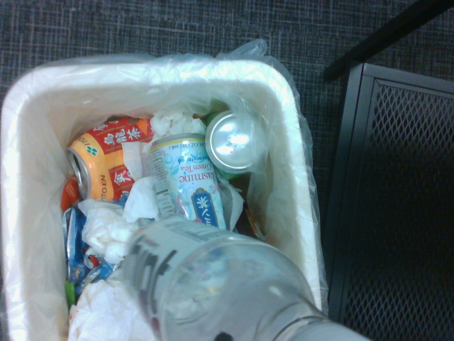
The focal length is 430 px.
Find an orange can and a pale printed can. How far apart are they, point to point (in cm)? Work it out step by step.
Orange can: at (95, 154), depth ≈ 41.4 cm
Pale printed can: at (188, 195), depth ≈ 39.7 cm
Gap across the image ≈ 9.8 cm
Depth gap = 41.4 - 39.7 = 1.7 cm
Total distance = sqrt(gap across the image^2 + depth gap^2) = sqrt(9.8^2 + 1.7^2) = 9.9 cm
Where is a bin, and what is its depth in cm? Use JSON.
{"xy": [57, 101], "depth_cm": 34.7}
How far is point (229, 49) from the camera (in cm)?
74.4
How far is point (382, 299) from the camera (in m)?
0.630
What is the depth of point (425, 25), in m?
0.787
